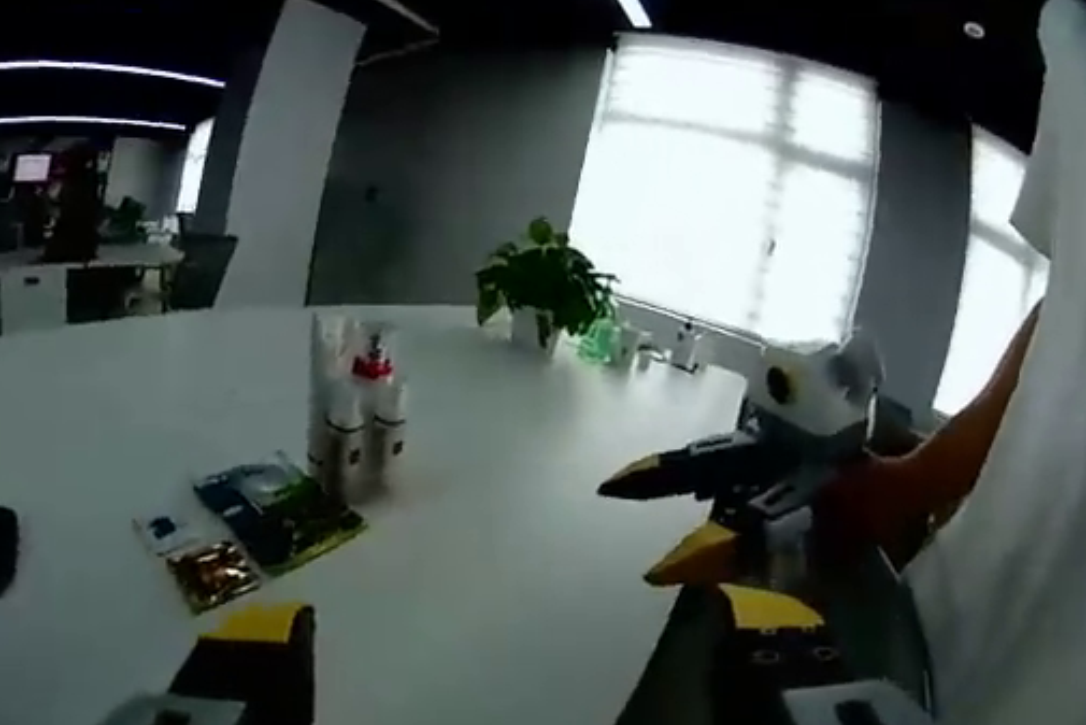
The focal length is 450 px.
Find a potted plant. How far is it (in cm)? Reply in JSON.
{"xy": [543, 278], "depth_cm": 120.9}
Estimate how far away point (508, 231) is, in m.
2.84
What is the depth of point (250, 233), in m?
2.48
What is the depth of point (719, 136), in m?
2.13
